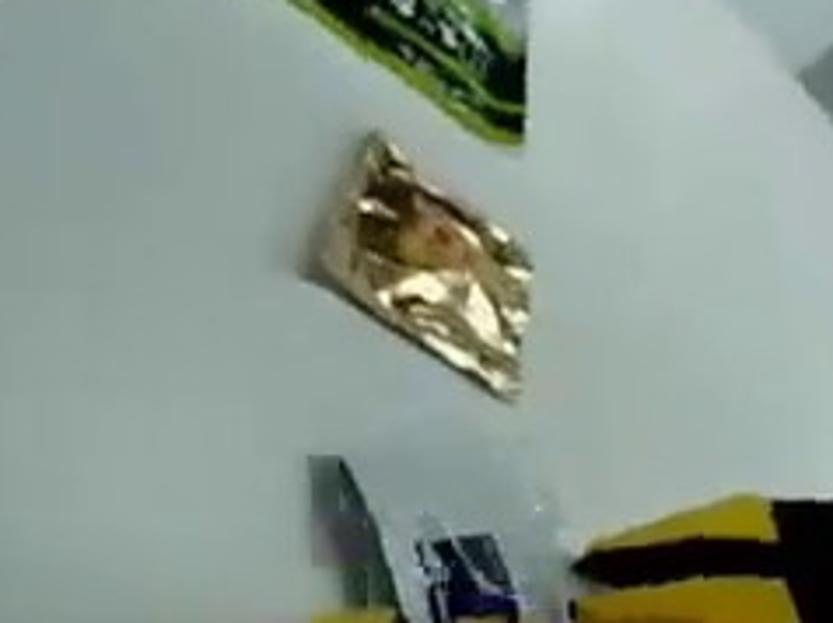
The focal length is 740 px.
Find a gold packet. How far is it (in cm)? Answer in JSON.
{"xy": [411, 253], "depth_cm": 19.5}
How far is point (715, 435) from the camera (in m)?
0.252
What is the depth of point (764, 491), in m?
0.255
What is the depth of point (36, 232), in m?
0.129
